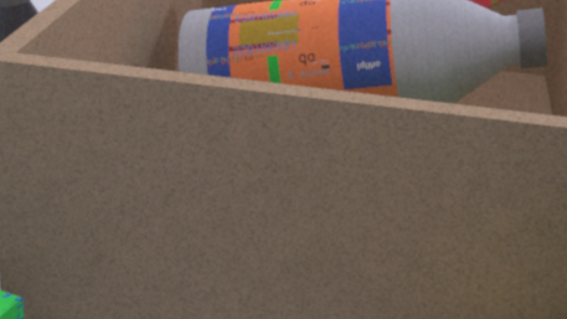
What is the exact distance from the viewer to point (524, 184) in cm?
35.6

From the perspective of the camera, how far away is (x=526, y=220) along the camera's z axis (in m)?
0.362

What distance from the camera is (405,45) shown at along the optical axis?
1.618 feet

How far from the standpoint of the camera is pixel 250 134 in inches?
14.39

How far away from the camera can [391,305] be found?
15.25 inches

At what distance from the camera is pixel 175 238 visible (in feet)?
1.281
